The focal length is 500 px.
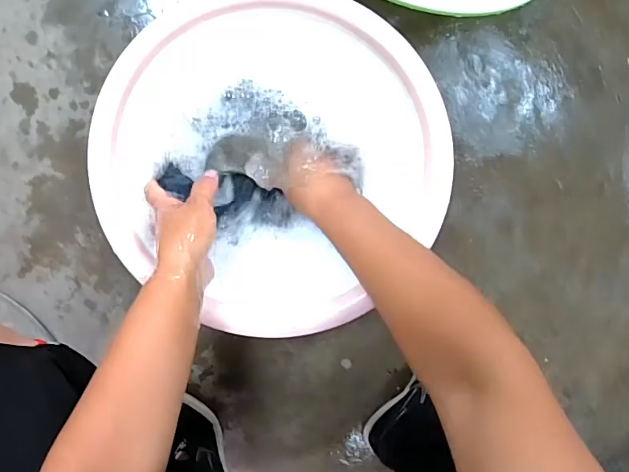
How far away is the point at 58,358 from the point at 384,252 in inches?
11.66

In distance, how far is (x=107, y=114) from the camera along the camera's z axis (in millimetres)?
445

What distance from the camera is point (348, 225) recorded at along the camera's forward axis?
455mm

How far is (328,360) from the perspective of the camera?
650 mm

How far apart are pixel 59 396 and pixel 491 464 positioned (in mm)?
339

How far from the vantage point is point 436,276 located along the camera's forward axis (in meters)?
0.380

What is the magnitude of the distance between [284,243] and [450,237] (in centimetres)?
22.9

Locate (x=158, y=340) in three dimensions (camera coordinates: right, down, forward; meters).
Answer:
(-0.119, 0.079, 0.358)

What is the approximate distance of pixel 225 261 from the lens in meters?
0.512

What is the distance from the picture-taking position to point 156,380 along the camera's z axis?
0.343 metres

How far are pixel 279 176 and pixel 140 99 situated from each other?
6.30 inches

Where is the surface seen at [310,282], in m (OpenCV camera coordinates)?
(-0.004, 0.048, 0.510)

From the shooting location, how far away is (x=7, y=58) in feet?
1.747

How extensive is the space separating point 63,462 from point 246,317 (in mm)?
250

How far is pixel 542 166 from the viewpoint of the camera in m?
0.611

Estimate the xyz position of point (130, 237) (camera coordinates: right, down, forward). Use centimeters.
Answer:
(-18.3, -0.1, 47.0)

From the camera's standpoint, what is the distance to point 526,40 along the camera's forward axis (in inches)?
22.78

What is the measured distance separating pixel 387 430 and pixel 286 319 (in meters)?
0.251
